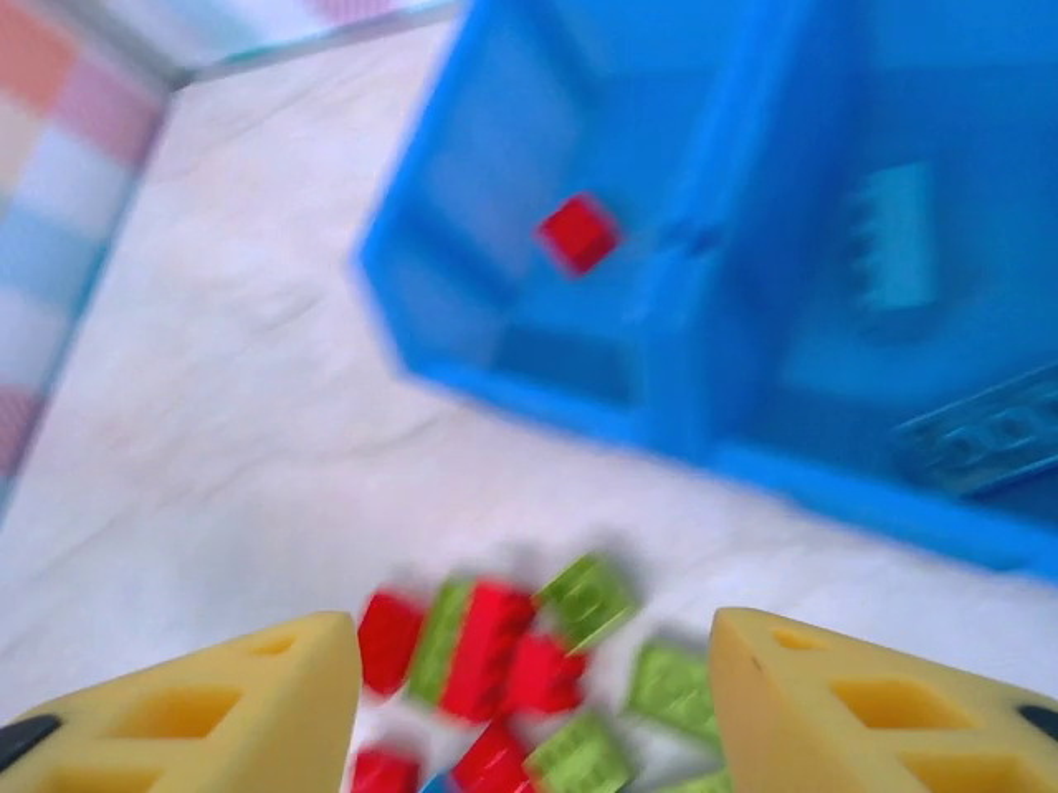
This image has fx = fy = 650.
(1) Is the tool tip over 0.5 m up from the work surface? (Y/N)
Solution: N
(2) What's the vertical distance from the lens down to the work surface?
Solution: approx. 0.300 m
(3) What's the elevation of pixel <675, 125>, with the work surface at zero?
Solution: approx. 0.000 m
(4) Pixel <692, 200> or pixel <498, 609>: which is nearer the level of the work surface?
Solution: pixel <498, 609>
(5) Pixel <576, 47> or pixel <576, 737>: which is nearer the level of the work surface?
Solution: pixel <576, 737>
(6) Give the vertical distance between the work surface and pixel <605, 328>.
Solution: approx. 0.000 m
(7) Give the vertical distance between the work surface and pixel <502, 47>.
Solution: approx. 0.089 m
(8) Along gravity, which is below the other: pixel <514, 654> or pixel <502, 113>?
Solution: pixel <514, 654>
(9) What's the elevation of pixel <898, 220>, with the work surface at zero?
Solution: approx. 0.033 m
